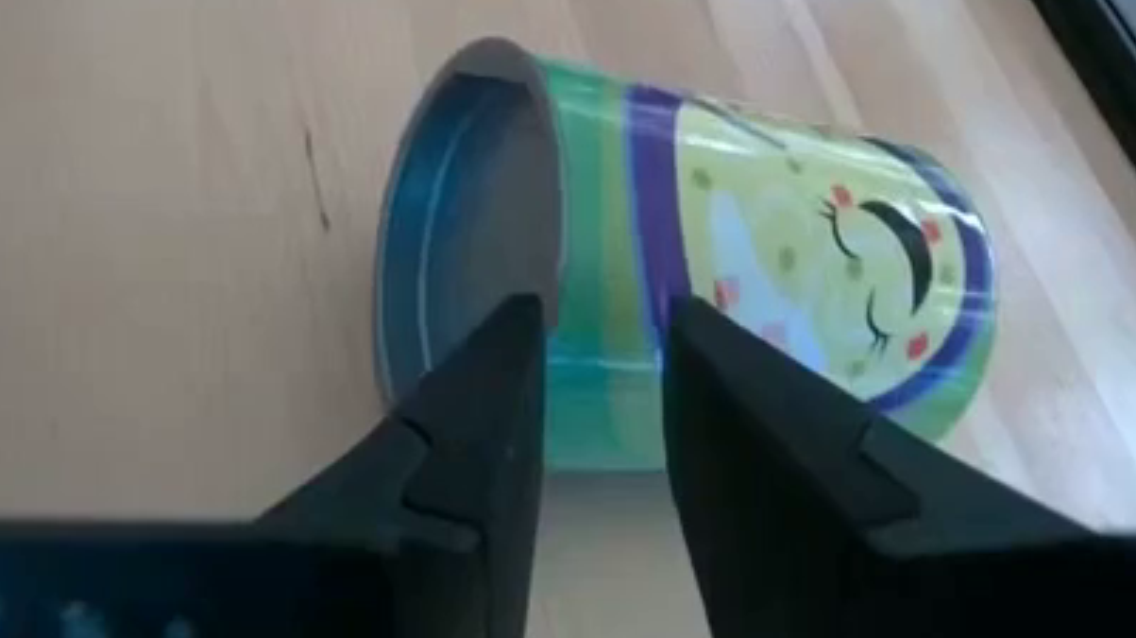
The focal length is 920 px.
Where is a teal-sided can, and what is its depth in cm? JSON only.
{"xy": [599, 191], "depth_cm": 12.1}
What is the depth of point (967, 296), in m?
0.148
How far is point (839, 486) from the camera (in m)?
0.065
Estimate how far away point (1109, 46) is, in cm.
35.2
